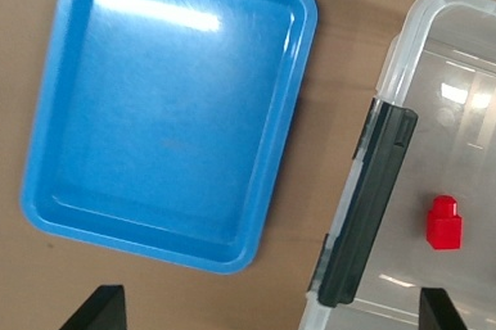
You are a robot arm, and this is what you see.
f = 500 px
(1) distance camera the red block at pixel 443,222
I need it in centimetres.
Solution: 55.4cm.
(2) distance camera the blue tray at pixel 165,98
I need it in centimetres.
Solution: 55.6cm.
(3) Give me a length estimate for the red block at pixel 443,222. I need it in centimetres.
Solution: 6.0cm.
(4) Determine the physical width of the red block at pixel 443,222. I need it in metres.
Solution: 0.041m.
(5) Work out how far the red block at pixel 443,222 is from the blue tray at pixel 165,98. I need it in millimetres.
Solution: 341mm.
